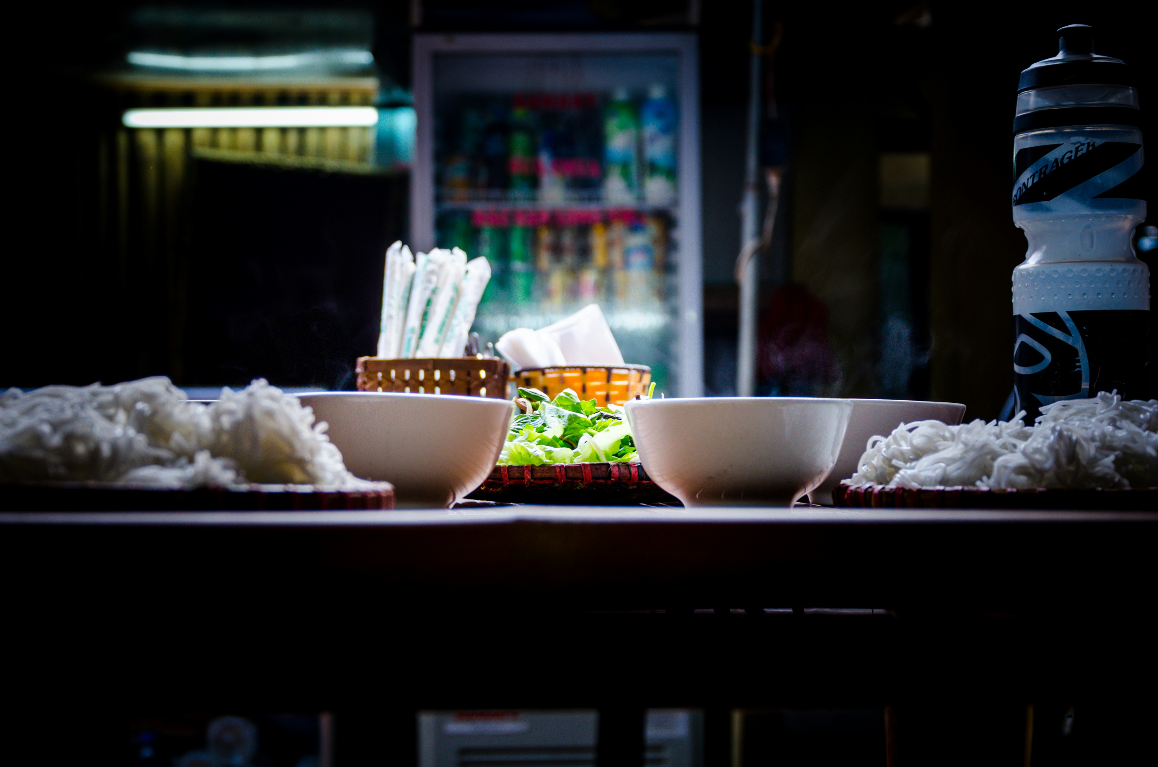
With the gripper opened to 5 inches, will the plastic water bottle at 1078,230 fit between the fingers?
a: Yes b: No

a

The white ceramic bowl at 738,446 — real length?
a: 12 inches b: 4 inches c: 3 inches d: 7 inches

b

What is the real-world size of the orange woven basket at 434,376 at its longest?
a: 8 inches b: 3 inches c: 5 inches d: 2 inches

c

In this picture, how far from the camera is the woven bamboo tray at 573,484?
a: 54 inches b: 29 inches c: 15 inches

b

Quick one: the orange woven basket at 434,376 or the plastic water bottle at 1078,230, which is farther out from the camera?
a: the plastic water bottle b: the orange woven basket

b

Between the plastic water bottle at 1078,230 and the woven bamboo tray at 573,484, how far is it?
a: 9 inches b: 14 inches c: 22 inches

b

